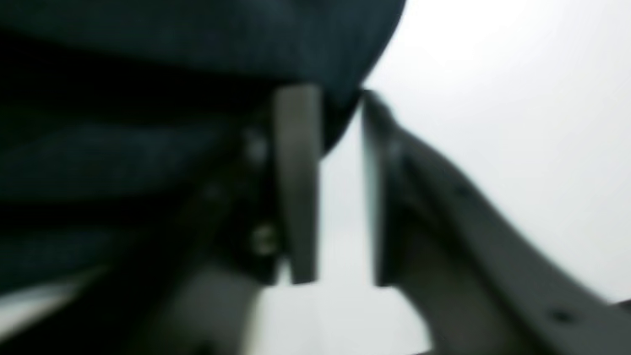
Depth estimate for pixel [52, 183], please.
11.7 centimetres.
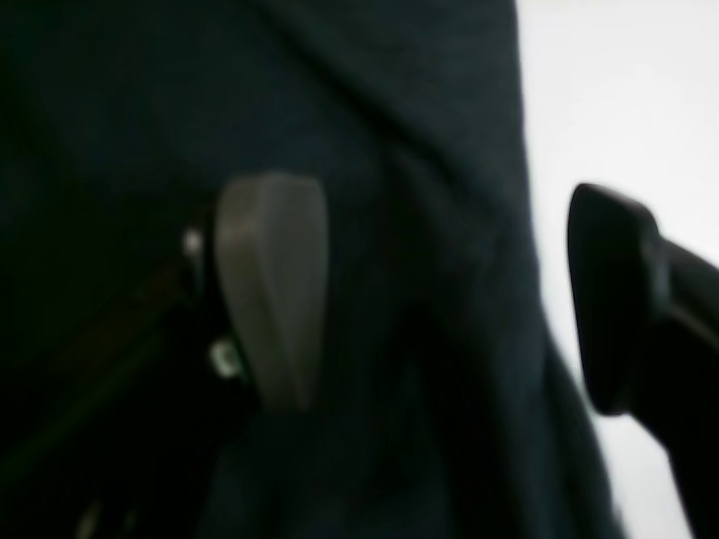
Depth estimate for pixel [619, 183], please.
15.3 centimetres.
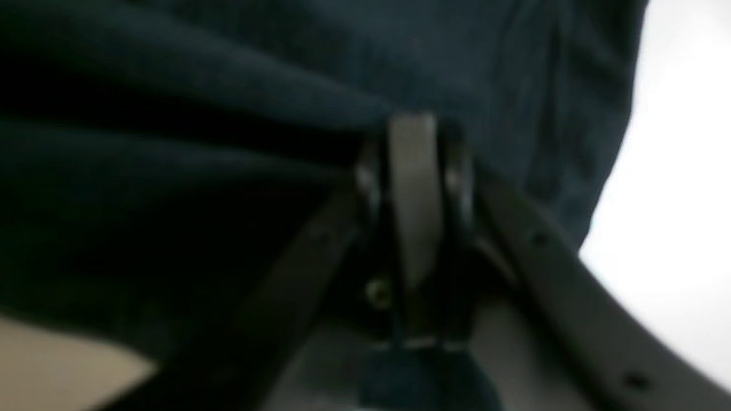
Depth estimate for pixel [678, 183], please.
18.4 centimetres.
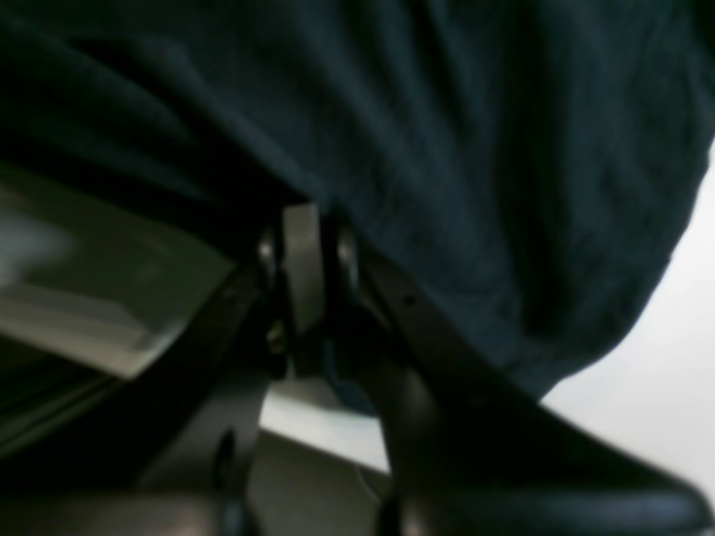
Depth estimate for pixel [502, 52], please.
16.8 centimetres.
